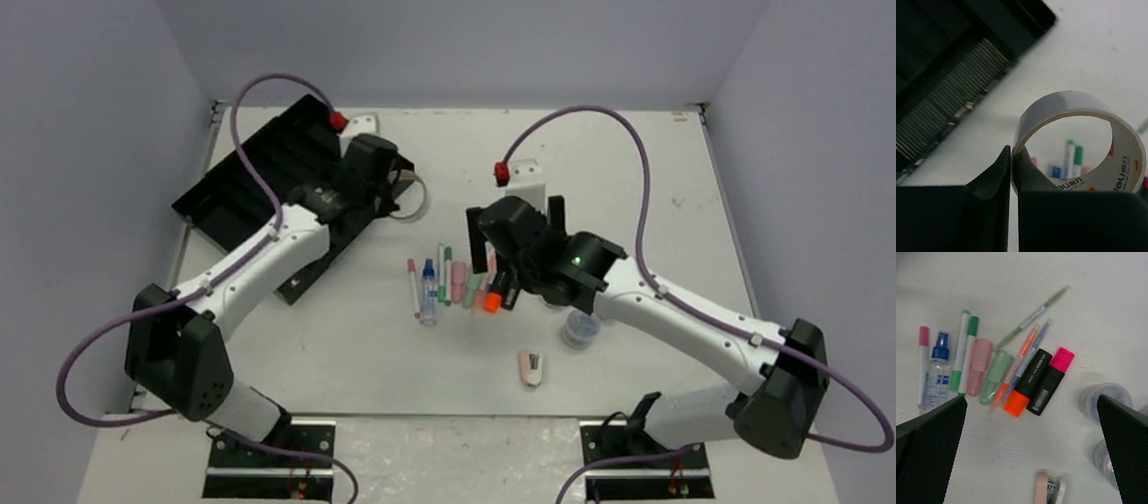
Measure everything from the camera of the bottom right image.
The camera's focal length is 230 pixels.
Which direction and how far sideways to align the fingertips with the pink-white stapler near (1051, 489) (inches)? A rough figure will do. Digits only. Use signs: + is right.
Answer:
+1
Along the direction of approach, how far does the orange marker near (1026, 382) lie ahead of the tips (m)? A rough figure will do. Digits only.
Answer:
0.11
